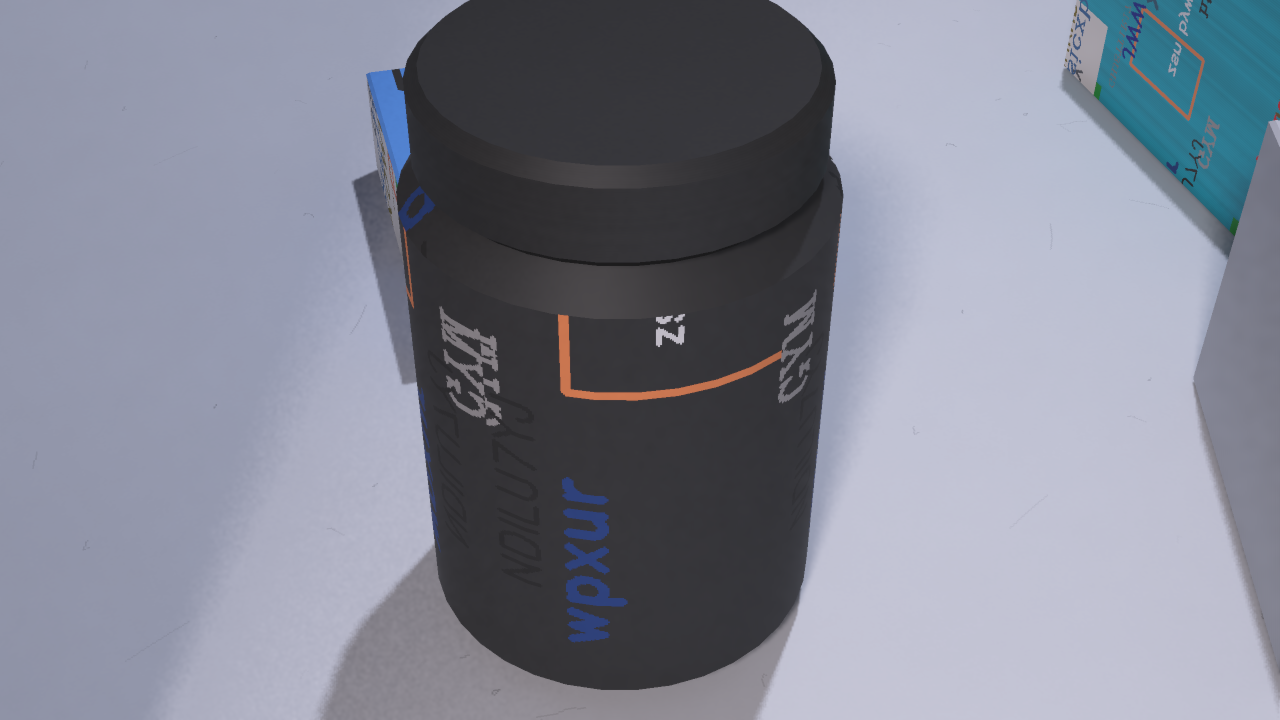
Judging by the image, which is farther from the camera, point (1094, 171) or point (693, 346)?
point (1094, 171)

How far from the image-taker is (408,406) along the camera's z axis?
0.309 meters

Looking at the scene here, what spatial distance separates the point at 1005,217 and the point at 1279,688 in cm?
13.6

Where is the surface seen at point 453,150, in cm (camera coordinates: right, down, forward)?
(-2.3, -2.6, 19.8)

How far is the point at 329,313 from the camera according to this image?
13.05 inches

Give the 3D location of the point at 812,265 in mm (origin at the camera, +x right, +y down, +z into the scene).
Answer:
(23, -13, 213)

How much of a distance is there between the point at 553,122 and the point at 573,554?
65 millimetres

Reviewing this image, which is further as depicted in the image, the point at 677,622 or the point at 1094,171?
the point at 1094,171

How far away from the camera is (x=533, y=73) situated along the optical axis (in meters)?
0.209

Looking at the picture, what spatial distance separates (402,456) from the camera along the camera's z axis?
0.977 ft

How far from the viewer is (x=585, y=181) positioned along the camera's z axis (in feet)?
0.630

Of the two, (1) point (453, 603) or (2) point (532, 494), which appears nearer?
(2) point (532, 494)

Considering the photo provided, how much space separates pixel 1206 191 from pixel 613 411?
0.672ft

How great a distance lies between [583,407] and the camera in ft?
0.693

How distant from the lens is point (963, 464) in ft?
0.973

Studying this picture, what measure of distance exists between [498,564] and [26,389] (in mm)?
127

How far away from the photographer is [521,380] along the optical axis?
211 millimetres
